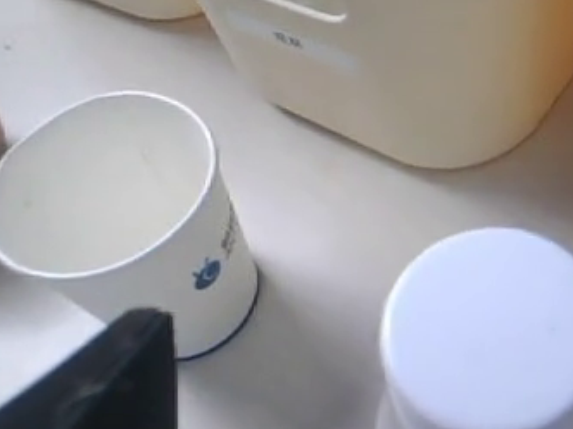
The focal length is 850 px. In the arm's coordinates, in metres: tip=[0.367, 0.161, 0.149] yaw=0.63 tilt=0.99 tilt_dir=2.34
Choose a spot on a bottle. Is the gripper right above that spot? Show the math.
Bottle: at (499, 354)
Where the gripper would land: (427, 408)
Error right in the picture ~ 0.011 m
Error up in the picture ~ 0.008 m
Picture right, in the arm's axes = (cos(yaw), sin(yaw)) = (cos(0.63), sin(0.63)) = (0.808, 0.589)
Picture up, in the arm's axes = (-sin(yaw), cos(yaw)) = (-0.589, 0.808)
Move = error right * picture right + error up * picture up = 0.011 * (0.808, 0.589) + 0.008 * (-0.589, 0.808) = (0.004, 0.013) m
Goal = tip + move = (0.367, 0.161) + (0.004, 0.013) = (0.371, 0.174) m
Length of the move = sqrt(0.004**2 + 0.013**2) = 0.014 m
Lined up (within 0.02 m)? 0.014 < 0.02, so yes
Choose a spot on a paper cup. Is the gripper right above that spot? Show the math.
Paper cup: at (121, 214)
Where the gripper would land: (427, 408)
Error right in the picture ~ -0.139 m
Error up in the picture ~ 0.124 m
Picture right, in the arm's axes = (cos(yaw), sin(yaw)) = (cos(0.63), sin(0.63)) = (0.808, 0.589)
Picture up, in the arm's axes = (-sin(yaw), cos(yaw)) = (-0.589, 0.808)
Move = error right * picture right + error up * picture up = -0.139 * (0.808, 0.589) + 0.124 * (-0.589, 0.808) = (-0.185, 0.018) m
Goal = tip + move = (0.367, 0.161) + (-0.185, 0.018) = (0.182, 0.179) m
Length of the move = sqrt((-0.185)**2 + 0.018**2) = 0.186 m
Lined up (within 0.02 m)? 0.186 >= 0.02, so no
